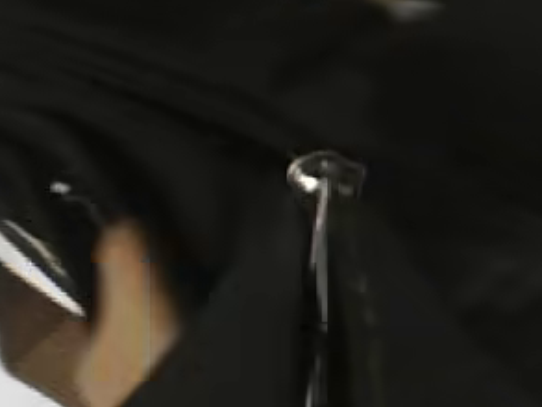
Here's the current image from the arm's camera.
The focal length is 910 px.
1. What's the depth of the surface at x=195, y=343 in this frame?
Roughly 87mm.
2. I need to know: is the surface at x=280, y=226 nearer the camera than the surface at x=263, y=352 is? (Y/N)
N.
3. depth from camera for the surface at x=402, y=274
It's about 98mm away.
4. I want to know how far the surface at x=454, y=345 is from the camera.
Around 85mm.
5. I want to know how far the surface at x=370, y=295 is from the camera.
The camera is 93mm from the surface at x=370, y=295.
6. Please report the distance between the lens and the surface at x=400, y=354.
Approximately 83mm.
